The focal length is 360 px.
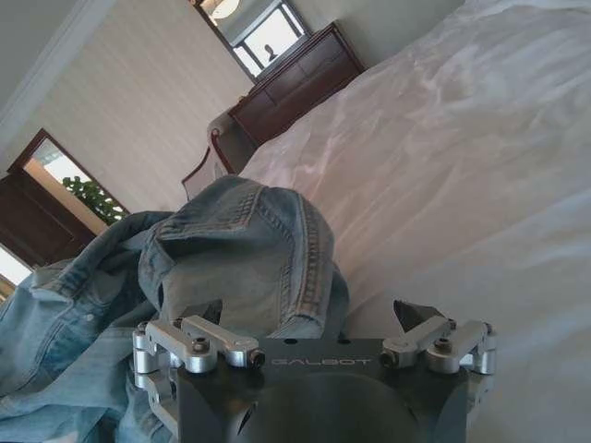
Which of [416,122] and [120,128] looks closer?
[416,122]

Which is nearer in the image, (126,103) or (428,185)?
(428,185)

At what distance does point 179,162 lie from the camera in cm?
408.5

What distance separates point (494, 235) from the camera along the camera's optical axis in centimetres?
33.3

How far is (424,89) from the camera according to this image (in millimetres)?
792

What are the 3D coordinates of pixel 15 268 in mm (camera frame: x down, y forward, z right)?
(521, 4217, -3248)

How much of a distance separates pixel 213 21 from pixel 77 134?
2.093 meters

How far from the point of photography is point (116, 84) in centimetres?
372.6

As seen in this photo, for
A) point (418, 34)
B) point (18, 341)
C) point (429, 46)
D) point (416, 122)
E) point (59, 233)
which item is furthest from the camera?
point (59, 233)

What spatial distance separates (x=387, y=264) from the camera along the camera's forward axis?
0.408 metres

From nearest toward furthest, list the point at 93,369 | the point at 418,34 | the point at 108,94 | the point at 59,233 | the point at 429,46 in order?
the point at 93,369
the point at 429,46
the point at 418,34
the point at 108,94
the point at 59,233

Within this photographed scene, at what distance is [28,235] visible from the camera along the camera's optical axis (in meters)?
4.302

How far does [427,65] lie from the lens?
0.968 metres

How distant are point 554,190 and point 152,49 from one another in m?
3.918

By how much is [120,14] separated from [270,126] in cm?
180.7

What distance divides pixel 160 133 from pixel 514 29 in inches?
150.23

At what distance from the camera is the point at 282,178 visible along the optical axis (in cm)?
96.7

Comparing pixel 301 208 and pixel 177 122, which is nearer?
pixel 301 208

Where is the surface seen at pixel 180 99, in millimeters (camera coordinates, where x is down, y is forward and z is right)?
(-1286, 3707, -1136)

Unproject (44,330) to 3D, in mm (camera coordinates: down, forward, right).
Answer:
(130, 435, -299)

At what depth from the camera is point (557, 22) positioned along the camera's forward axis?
55.4cm

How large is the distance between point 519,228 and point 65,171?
516.2 cm

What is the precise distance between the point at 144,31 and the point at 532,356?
4037 millimetres
